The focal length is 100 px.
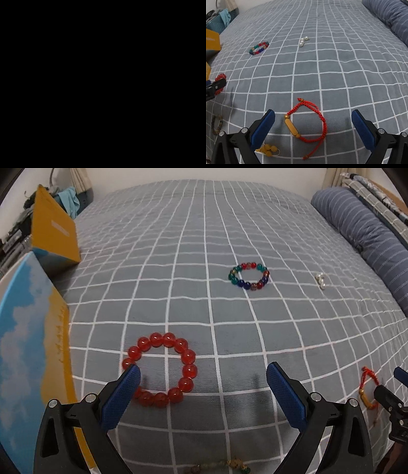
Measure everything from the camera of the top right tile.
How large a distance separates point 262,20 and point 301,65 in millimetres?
539

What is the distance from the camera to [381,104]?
0.13 metres

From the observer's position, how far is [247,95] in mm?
171

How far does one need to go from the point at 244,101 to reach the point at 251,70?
8.0cm

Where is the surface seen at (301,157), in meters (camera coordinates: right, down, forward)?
(-0.010, 0.107, 0.104)

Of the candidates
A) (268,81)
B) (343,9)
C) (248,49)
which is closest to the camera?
(268,81)

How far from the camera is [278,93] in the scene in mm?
166

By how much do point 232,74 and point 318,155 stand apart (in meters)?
0.29

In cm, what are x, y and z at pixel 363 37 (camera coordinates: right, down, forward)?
(19.5, -16.1, 26.5)

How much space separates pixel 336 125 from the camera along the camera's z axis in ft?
0.42

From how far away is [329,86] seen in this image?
0.541 feet

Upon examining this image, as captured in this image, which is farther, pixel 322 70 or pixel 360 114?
pixel 322 70

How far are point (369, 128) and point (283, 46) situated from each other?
264 millimetres

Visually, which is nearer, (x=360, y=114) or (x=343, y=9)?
(x=360, y=114)

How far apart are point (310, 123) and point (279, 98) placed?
67 millimetres

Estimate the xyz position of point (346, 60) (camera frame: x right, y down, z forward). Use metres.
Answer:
(0.088, -0.049, 0.199)

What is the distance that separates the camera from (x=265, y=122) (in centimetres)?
8.7

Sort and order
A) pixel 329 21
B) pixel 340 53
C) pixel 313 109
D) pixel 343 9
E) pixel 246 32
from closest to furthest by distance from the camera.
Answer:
1. pixel 313 109
2. pixel 340 53
3. pixel 329 21
4. pixel 246 32
5. pixel 343 9

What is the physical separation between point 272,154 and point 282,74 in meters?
0.15

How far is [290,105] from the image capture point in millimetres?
153

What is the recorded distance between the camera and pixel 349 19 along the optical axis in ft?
1.27

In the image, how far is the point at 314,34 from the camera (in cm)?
28.0

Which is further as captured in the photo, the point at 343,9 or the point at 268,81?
the point at 343,9
